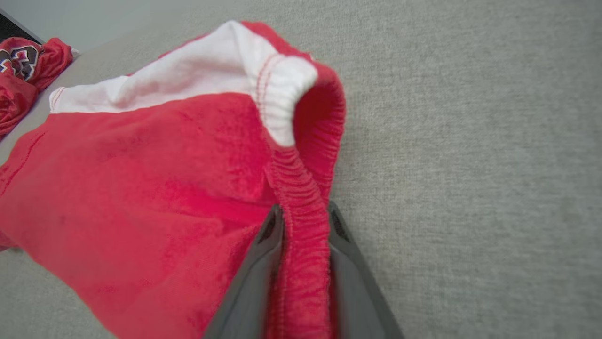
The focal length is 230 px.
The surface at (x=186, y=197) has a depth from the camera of 11.4 cm.
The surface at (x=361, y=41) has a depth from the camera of 13.5 cm.
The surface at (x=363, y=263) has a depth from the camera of 6.5 cm.
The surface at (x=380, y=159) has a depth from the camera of 9.7 cm.
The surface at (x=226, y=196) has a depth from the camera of 10.6 cm.
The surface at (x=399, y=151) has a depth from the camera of 9.6 cm.
